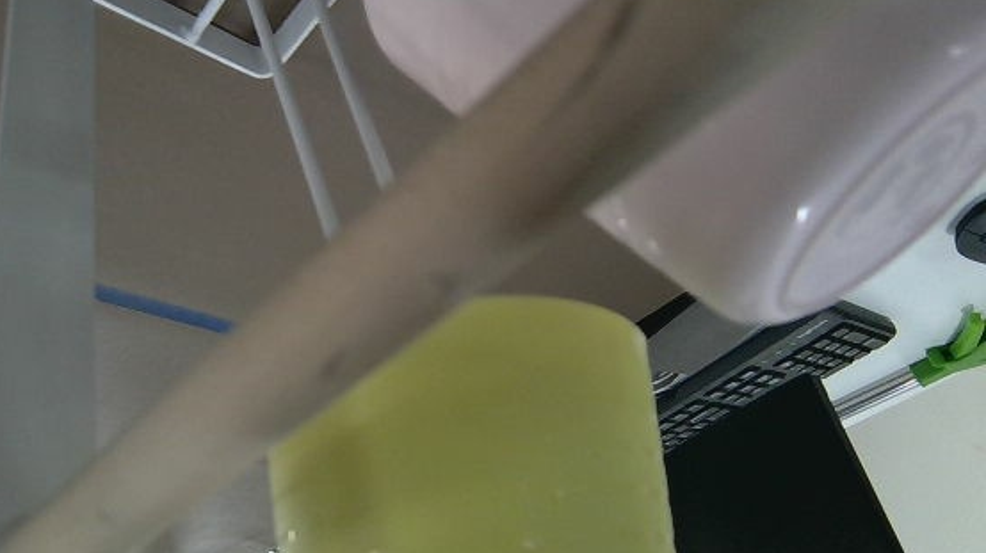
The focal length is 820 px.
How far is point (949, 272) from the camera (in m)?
0.725
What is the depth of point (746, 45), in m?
0.058
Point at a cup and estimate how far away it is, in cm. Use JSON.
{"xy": [474, 505], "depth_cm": 12.0}
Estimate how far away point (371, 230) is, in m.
0.074
